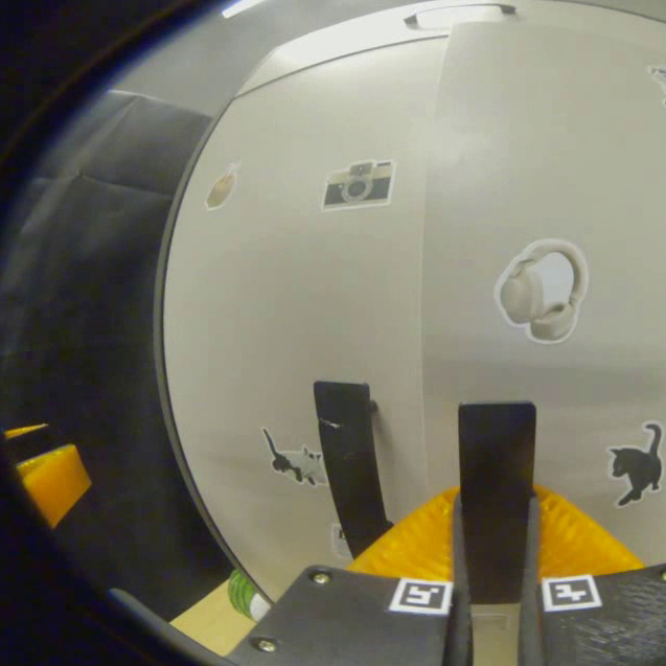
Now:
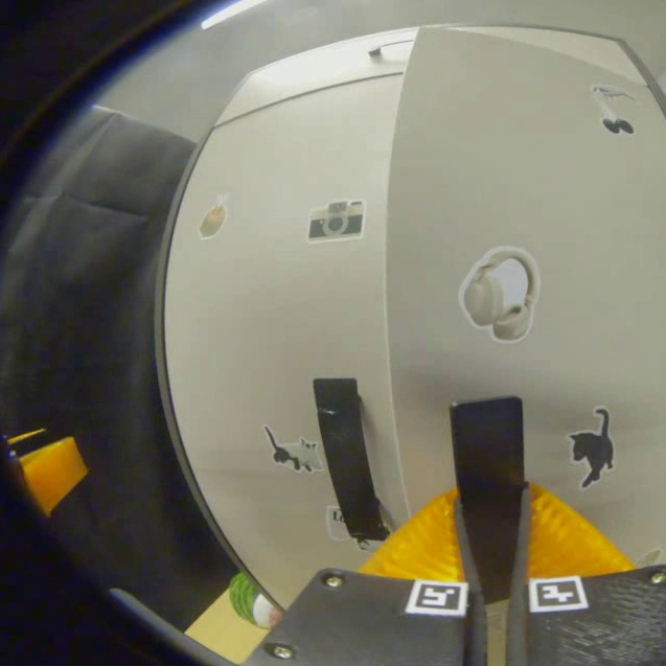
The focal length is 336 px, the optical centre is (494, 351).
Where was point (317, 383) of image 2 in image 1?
[318, 385]
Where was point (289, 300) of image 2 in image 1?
[296, 278]
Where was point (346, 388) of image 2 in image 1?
[354, 392]
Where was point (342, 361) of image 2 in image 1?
[357, 348]
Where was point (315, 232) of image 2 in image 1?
[332, 198]
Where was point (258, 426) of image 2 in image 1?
[257, 425]
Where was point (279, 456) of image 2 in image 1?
[279, 464]
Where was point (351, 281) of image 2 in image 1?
[373, 256]
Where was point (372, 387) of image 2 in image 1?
[393, 383]
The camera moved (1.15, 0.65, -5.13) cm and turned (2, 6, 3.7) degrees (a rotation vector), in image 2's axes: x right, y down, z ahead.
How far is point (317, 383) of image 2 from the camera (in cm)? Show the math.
In image 1: (318, 385)
Lens distortion: too large to triangulate
Depth ≈ 18.5 cm
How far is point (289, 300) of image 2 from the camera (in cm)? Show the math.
In image 1: (296, 278)
Lens distortion: too large to triangulate
Depth ≈ 21.6 cm
